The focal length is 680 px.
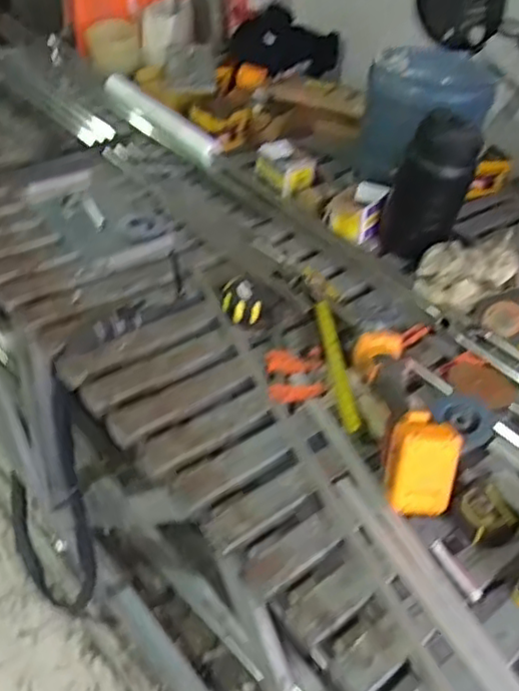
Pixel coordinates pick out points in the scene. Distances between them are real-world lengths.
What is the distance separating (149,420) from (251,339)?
24.4cm

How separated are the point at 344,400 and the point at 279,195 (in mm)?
679

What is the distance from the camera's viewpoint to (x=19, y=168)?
1.522 meters

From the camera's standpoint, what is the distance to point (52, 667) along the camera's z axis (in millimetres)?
1517

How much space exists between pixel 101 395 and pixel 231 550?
13.57 inches

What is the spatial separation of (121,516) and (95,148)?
92.9 centimetres

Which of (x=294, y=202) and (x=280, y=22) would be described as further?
(x=280, y=22)

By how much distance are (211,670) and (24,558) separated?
56.3cm

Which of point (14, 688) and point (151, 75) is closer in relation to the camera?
point (14, 688)

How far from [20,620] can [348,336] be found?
3.545 ft

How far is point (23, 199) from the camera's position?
1.439m

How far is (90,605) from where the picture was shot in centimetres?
166.5

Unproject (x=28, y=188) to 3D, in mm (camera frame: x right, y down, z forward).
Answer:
(-503, -341, 1458)

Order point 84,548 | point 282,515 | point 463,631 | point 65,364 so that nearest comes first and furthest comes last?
point 463,631 → point 282,515 → point 65,364 → point 84,548

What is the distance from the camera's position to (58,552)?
1783 millimetres

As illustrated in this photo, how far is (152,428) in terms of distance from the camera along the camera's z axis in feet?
3.272

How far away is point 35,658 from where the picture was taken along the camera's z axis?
4.998 ft

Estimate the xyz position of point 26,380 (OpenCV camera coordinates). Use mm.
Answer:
(-485, 72, 1384)

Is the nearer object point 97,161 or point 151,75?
point 97,161

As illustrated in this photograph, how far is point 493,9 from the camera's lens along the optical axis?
3.093 ft

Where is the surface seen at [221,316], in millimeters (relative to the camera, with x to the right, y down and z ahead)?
(-66, -50, 1182)

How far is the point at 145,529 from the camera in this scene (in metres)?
1.634

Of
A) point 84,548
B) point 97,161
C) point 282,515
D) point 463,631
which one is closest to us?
point 463,631
